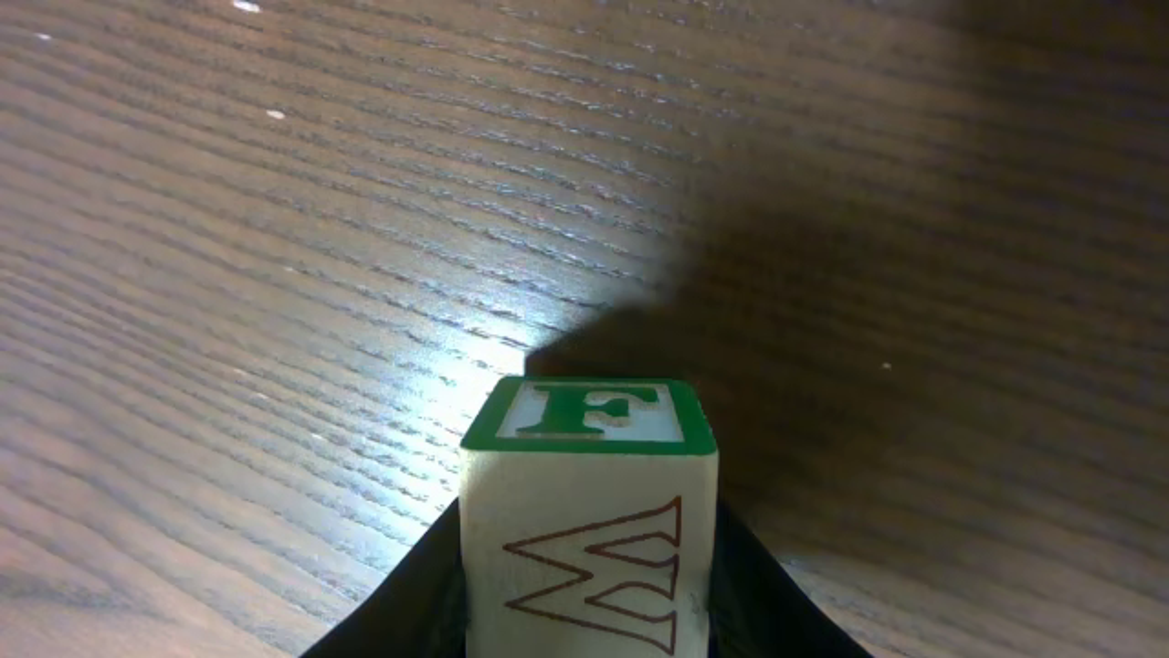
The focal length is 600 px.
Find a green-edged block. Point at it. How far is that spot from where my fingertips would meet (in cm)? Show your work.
Where the fingertips would meet: at (577, 544), depth ~ 9.5 cm
Green-edged block: at (545, 413), depth ~ 8.3 cm
Ahead = object depth - fingertip depth = 8.3 - 9.5 = -1.2 cm
Right of the fingertips ~ -0.5 cm
Down from the fingertips ~ -2.3 cm
Straight-line distance = sqrt(ahead**2 + right**2 + down**2) = sqrt((-1.2)**2 + (-0.5)**2 + (-2.3)**2) = 2.6 cm
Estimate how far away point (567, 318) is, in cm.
9.7
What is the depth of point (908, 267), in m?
0.084
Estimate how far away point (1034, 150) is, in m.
0.078
